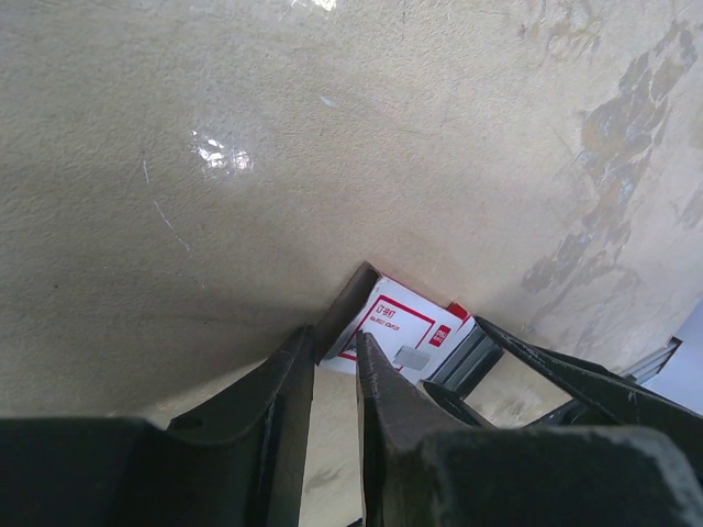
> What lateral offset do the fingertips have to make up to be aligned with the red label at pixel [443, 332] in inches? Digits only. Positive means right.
+1.8
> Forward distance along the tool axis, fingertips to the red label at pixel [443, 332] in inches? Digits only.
1.0
